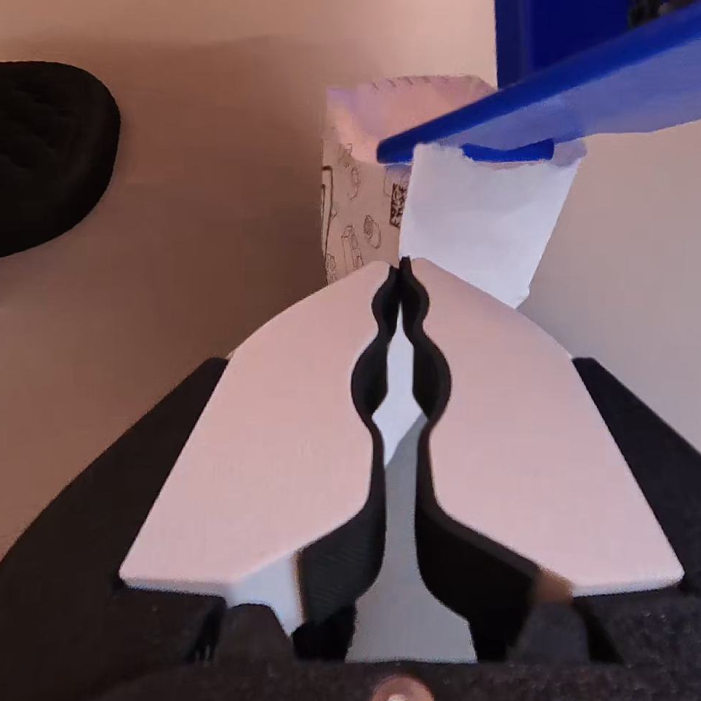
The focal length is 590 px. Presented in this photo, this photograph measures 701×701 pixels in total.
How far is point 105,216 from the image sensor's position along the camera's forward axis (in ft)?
0.895

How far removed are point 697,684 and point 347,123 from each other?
13.3 cm

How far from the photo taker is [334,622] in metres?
0.177

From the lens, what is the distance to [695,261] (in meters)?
0.228

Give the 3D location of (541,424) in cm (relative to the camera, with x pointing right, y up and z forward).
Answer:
(2.8, -1.0, 8.3)

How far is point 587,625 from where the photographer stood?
0.200ft

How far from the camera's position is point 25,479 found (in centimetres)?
21.1

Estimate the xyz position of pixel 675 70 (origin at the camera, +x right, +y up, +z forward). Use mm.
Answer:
(53, 46, 87)

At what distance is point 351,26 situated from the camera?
1.107 feet

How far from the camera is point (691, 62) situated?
0.083 metres

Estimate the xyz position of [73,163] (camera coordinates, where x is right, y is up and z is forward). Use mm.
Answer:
(-121, 86, 267)

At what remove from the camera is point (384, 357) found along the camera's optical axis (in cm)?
10.3

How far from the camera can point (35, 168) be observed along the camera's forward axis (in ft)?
0.869
